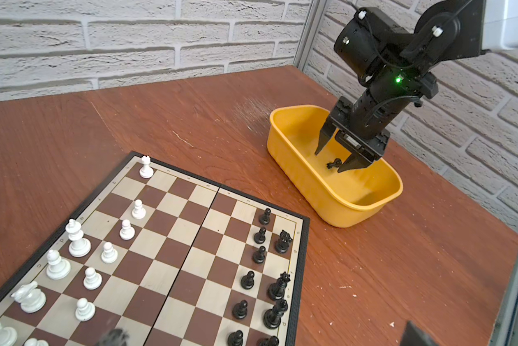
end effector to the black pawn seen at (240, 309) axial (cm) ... 15.1
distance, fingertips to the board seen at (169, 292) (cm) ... 24.1
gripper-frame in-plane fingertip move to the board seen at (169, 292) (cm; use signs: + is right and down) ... -10.2, 14.9
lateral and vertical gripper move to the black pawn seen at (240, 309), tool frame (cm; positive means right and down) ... -2.4, 16.3
